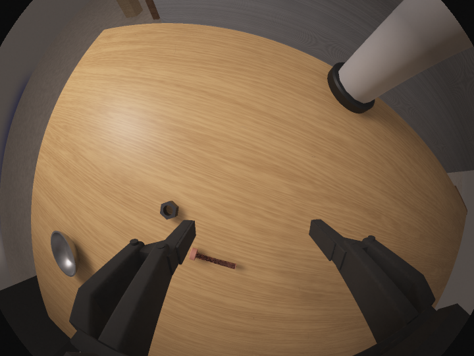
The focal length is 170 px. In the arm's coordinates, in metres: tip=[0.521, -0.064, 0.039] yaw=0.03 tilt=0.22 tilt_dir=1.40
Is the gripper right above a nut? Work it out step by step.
Nut: at (164, 209)
Spot straight below the gripper: (244, 211)
Offset right in the picture: about -0.094 m
Offset up in the picture: about 0.000 m
Picture right, in the arm's axes = (cos(yaw), sin(yaw)) = (cos(0.03), sin(0.03)) = (1.000, 0.030)
Picture up, in the arm's axes = (-sin(yaw), cos(yaw)) = (-0.030, 1.000)
Move = offset right * picture right + offset up * picture up = -0.094 * (1.000, 0.030) + 0.000 * (-0.030, 1.000) = (-0.094, -0.003) m
Goal = tip + move = (0.521, -0.064) + (-0.094, -0.003) = (0.427, -0.067) m
Length of the move = sqrt((-0.094)^2 + (-0.003)^2) = 0.094 m
Lined up (within 0.02 m)? 0.094 >= 0.02, so no
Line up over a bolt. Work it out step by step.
Bolt: at (201, 256)
Spot straight below the gripper: (244, 211)
Offset right in the picture: about -0.050 m
Offset up in the picture: about -0.053 m
Picture right, in the arm's axes = (cos(yaw), sin(yaw)) = (cos(0.03), sin(0.03)) = (1.000, 0.030)
Picture up, in the arm's axes = (-sin(yaw), cos(yaw)) = (-0.030, 1.000)
Move = offset right * picture right + offset up * picture up = -0.050 * (1.000, 0.030) + (-0.053) * (-0.030, 1.000) = (-0.048, -0.054) m
Goal = tip + move = (0.521, -0.064) + (-0.048, -0.054) = (0.473, -0.118) m
Length of the move = sqrt((-0.048)^2 + (-0.054)^2) = 0.072 m
Lined up already (within 0.02 m)? 0.072 >= 0.02, so no
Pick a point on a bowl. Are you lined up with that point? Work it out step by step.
Bowl: at (65, 253)
Spot straight below the gripper: (244, 211)
Offset right in the picture: about -0.324 m
Offset up in the picture: about -0.103 m
Picture right, in the arm's axes = (cos(yaw), sin(yaw)) = (cos(0.03), sin(0.03)) = (1.000, 0.030)
Picture up, in the arm's axes = (-sin(yaw), cos(yaw)) = (-0.030, 1.000)
Move = offset right * picture right + offset up * picture up = -0.324 * (1.000, 0.030) + (-0.103) * (-0.030, 1.000) = (-0.321, -0.113) m
Goal = tip + move = (0.521, -0.064) + (-0.321, -0.113) = (0.200, -0.177) m
Length of the move = sqrt((-0.321)^2 + (-0.113)^2) = 0.340 m
Lined up (within 0.02 m)? 0.340 >= 0.02, so no
